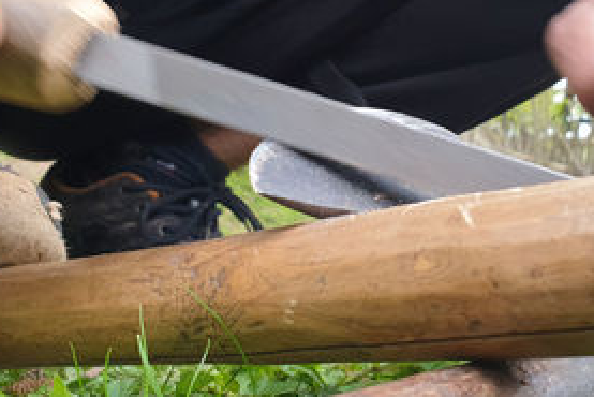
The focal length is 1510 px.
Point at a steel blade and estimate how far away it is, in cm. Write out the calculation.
Position in the image: (301, 121)
Edge pixels: (82, 56), (562, 177)
Span in pixels = √((562 − 82)² + (177 − 56)²) = 495 px
Real span ≈ 17.7 cm
Depth = focal length × real span / span in pixels = 1510 × 17.7 / 495 = 54.0 cm
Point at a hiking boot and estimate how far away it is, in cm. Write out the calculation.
Position in the image: (144, 196)
Edge pixels: (54, 198), (230, 189)
Span in pixels = √((230 − 54)² + (198 − 189)²) = 176 px
Real span ≈ 10.1 cm
Depth = focal length × real span / span in pixels = 1510 × 10.1 / 176 = 86.7 cm
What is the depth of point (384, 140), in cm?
54.6
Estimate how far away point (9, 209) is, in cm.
65.2
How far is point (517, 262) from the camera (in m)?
0.475
